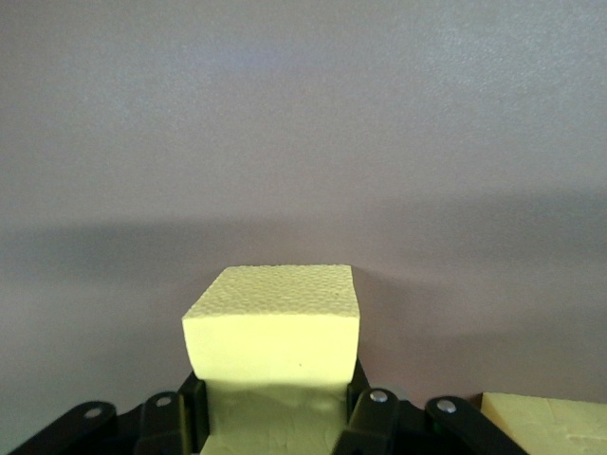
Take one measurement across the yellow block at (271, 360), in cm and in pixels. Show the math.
Actual span ~ 5.5 cm
Edges: (191, 360), (355, 360)
Apparent span = 355 - 191 = 164 px
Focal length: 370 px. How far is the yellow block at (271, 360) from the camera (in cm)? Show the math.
Depth = focal length * actual span / apparent span = 370 * 5.5 / 164 = 12.4 cm
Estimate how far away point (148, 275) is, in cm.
18.7
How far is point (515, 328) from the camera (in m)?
0.175
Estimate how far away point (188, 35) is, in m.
0.161
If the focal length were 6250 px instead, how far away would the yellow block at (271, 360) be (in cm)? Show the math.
Depth = focal length * actual span / apparent span = 6250 * 5.5 / 164 = 209.6 cm
